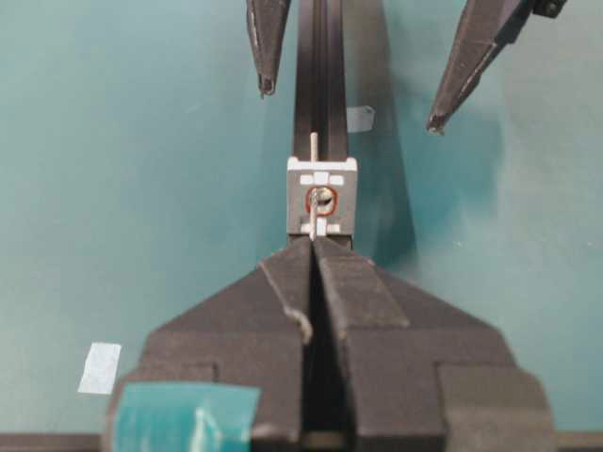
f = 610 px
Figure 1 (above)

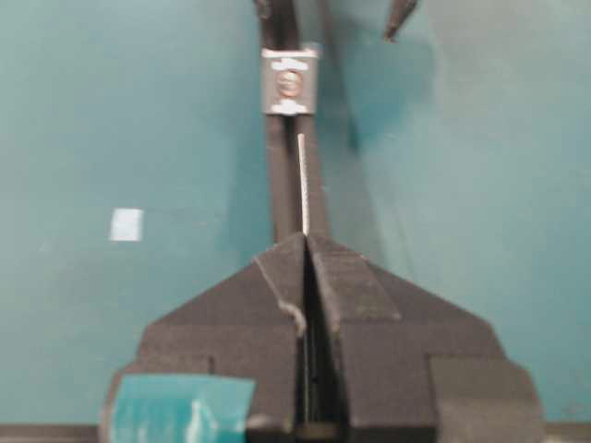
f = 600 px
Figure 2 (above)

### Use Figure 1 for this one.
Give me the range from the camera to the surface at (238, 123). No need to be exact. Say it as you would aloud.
twenty-seven centimetres

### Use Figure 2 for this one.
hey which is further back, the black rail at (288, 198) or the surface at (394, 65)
the surface at (394, 65)

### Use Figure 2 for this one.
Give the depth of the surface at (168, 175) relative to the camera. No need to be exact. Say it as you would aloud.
twenty-seven centimetres

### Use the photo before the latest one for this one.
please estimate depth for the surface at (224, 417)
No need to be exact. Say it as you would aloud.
seven centimetres

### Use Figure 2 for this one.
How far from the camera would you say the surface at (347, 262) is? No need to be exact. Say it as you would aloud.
twelve centimetres

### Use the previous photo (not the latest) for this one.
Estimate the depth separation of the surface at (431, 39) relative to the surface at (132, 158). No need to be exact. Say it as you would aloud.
six centimetres

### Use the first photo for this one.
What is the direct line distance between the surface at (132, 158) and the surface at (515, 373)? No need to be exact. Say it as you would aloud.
twenty-one centimetres

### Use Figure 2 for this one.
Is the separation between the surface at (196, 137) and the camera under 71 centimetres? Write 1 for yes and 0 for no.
1

